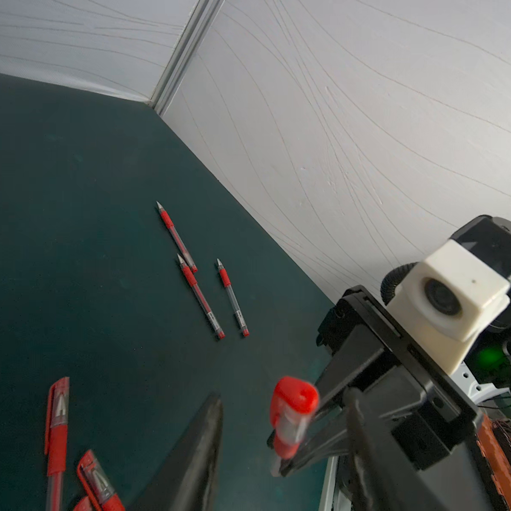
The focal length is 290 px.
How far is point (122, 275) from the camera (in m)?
0.345
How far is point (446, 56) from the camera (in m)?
0.526
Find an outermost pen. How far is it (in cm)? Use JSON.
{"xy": [224, 274], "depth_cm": 46.3}
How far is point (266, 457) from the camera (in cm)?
31.8
